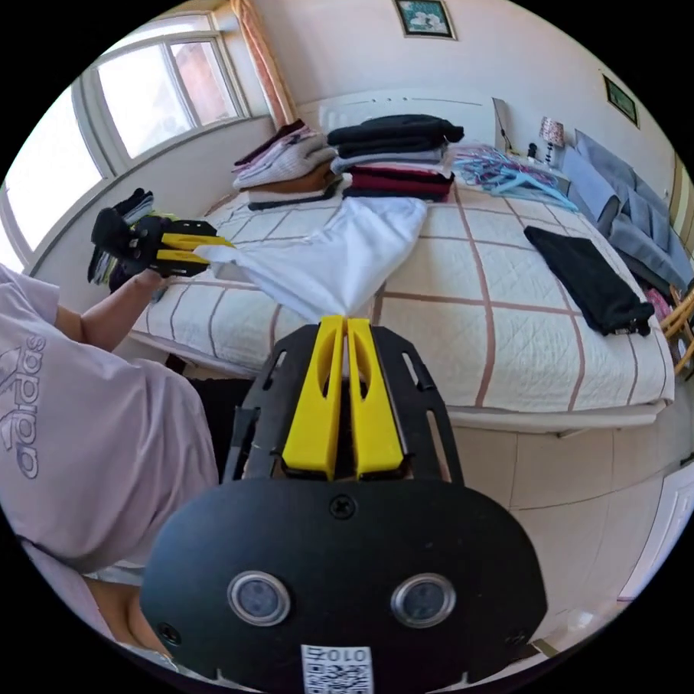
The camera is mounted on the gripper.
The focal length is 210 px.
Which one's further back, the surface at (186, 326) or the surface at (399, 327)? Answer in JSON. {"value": "surface at (186, 326)"}
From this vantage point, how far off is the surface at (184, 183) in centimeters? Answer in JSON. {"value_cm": 88.8}
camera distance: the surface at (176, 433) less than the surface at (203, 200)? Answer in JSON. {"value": true}
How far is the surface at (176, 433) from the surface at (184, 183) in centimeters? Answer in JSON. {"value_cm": 153.1}
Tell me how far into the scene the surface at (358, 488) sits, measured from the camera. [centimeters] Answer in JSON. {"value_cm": 4.9}
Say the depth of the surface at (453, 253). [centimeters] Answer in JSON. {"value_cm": 42.6}
